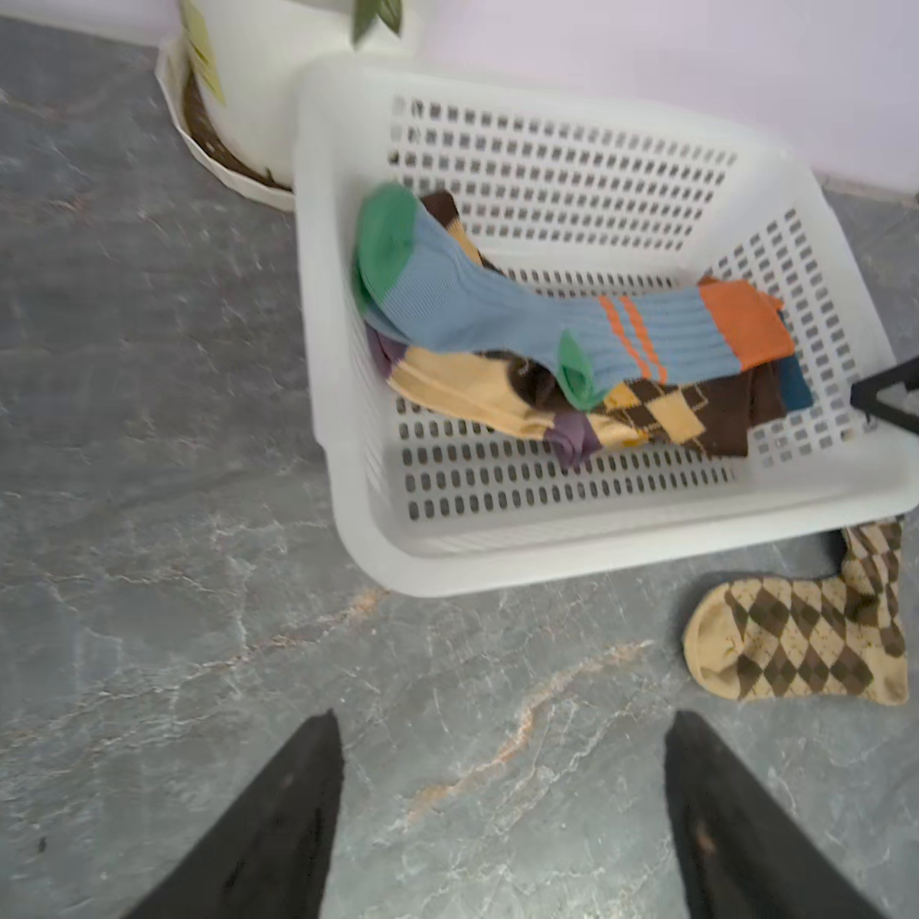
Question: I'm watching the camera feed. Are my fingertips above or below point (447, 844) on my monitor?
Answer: above

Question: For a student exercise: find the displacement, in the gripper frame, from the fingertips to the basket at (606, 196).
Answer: 8.0 centimetres right, 7.5 centimetres up, 33.4 centimetres forward

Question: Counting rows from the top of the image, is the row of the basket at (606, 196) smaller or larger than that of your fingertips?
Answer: smaller

